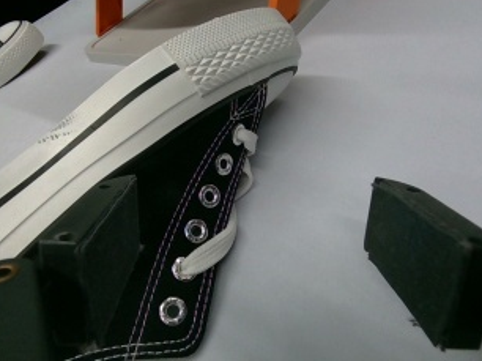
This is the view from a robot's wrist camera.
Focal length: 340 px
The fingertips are 4.4 centimetres off the work surface.
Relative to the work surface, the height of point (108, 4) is 3.3 centimetres.
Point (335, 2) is 0.0 centimetres above the work surface.
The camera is 12.8 centimetres above the work surface.
